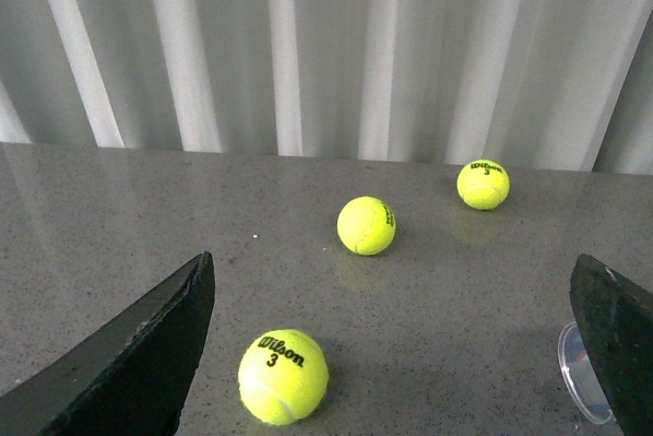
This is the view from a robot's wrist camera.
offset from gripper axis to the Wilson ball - 57 millimetres left and 208 millimetres down
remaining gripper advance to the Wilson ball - 122 millimetres
